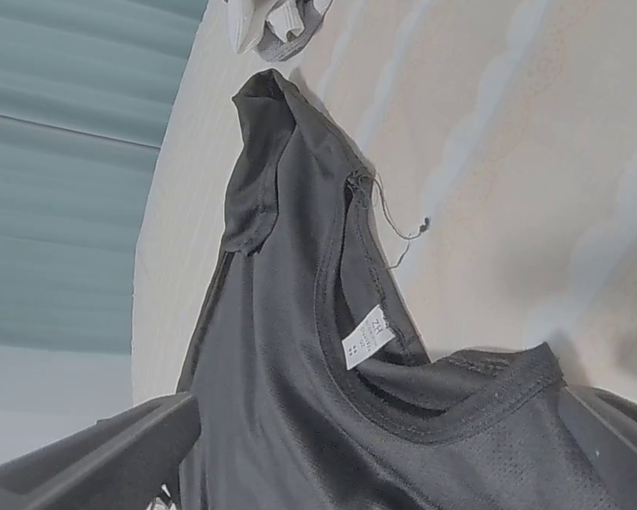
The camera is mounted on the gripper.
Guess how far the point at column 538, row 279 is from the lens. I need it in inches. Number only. 4.9
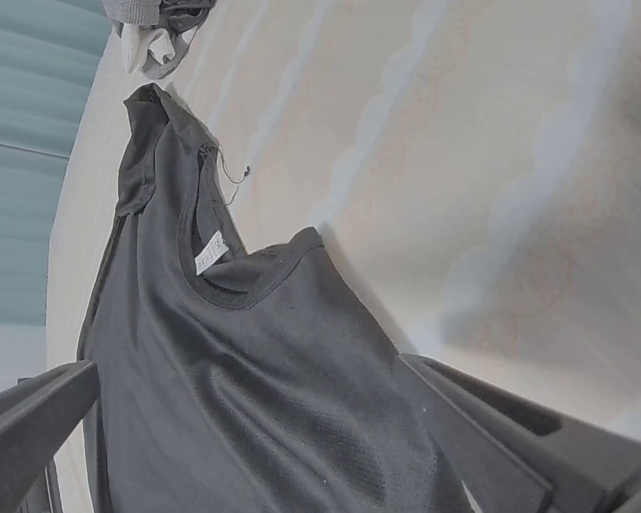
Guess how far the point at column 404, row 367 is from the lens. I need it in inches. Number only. 4.0
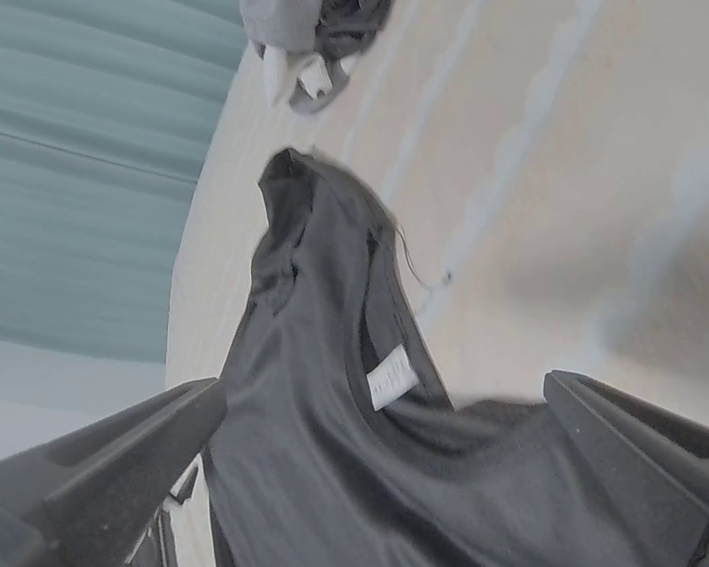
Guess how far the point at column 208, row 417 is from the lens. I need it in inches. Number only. 3.6
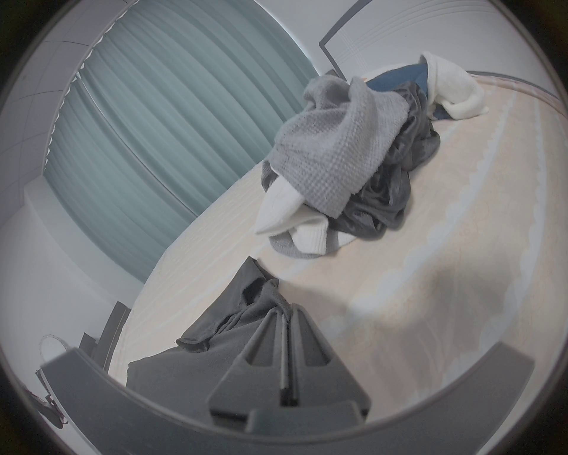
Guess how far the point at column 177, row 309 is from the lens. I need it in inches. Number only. 10.7
